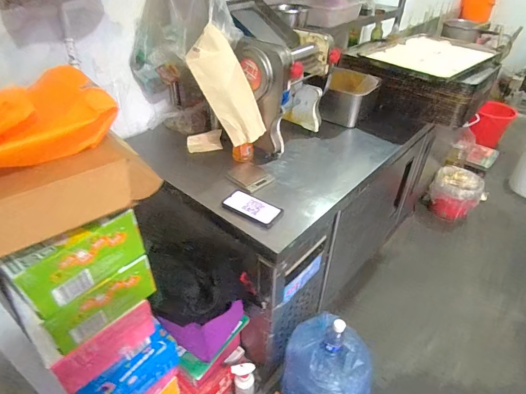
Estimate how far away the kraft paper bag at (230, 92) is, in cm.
104.1
